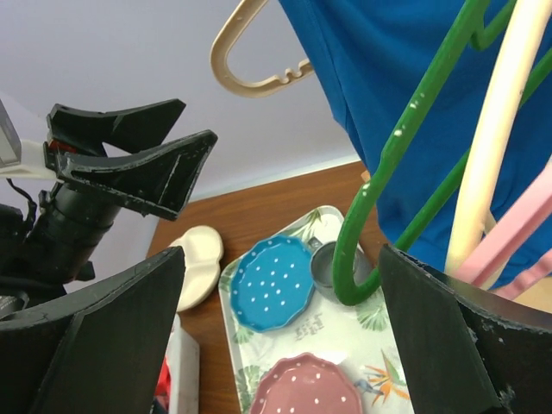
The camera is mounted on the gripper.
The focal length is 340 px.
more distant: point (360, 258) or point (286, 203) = Point (286, 203)
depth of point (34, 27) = 60.6 centimeters
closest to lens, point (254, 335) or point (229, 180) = Point (254, 335)
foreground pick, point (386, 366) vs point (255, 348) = Point (386, 366)
